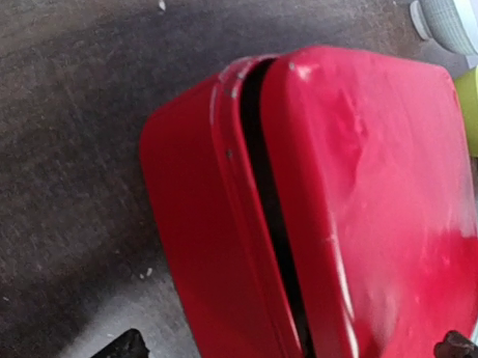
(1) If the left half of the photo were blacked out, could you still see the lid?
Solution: Yes.
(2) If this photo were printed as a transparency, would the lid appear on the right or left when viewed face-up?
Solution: Right.
